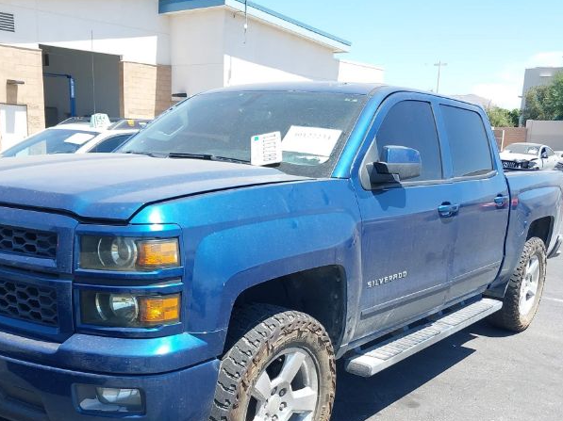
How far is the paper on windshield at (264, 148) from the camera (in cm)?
359.8
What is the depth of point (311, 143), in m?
3.654
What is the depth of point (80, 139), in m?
8.164
